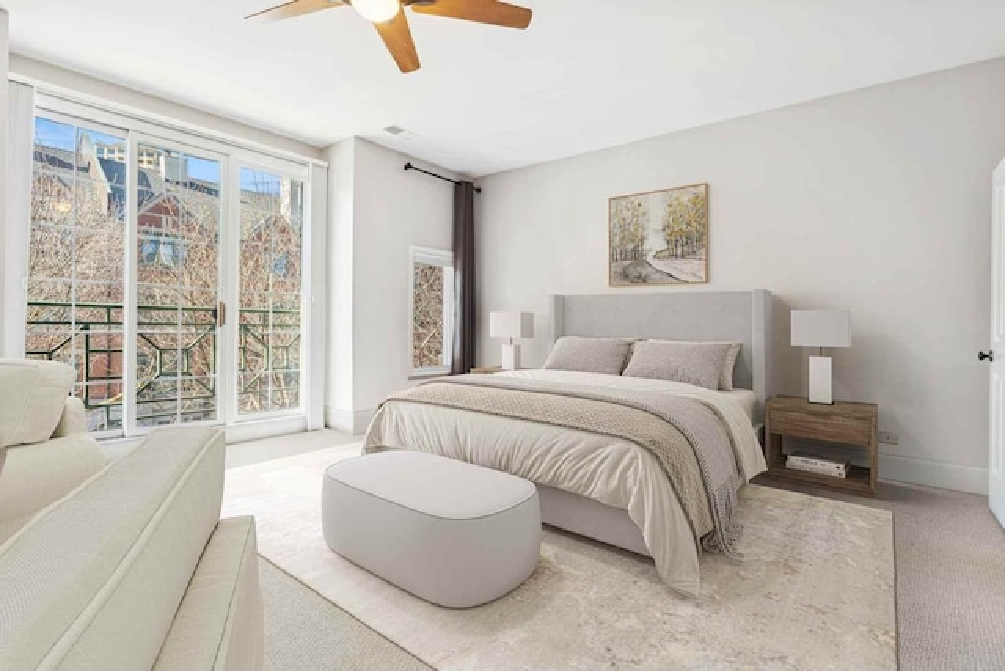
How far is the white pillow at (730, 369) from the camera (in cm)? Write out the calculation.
Endpoints: (733, 342), (726, 391)
Real size ≈ 35.6 cm
Size in pixels = √((733 - 726)² + (391 - 342)²) = 49 px
Focal length ≈ 500 px
Depth = focal length × real size / size in pixels = 500 × 35.6 / 49 = 363.3 cm
